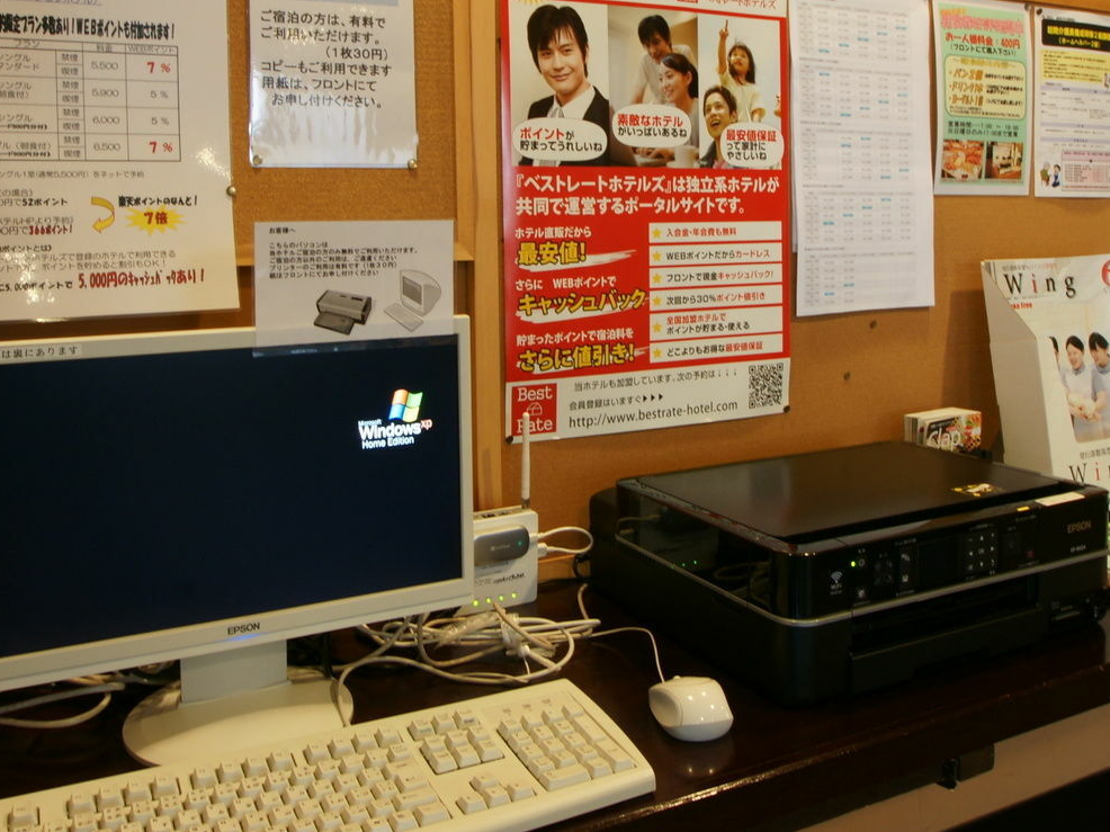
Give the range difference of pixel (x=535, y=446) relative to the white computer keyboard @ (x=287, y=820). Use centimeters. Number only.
43.2

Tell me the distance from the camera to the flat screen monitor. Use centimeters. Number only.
89.6

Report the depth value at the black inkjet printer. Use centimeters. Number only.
94.8

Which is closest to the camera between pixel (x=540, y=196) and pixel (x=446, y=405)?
pixel (x=446, y=405)

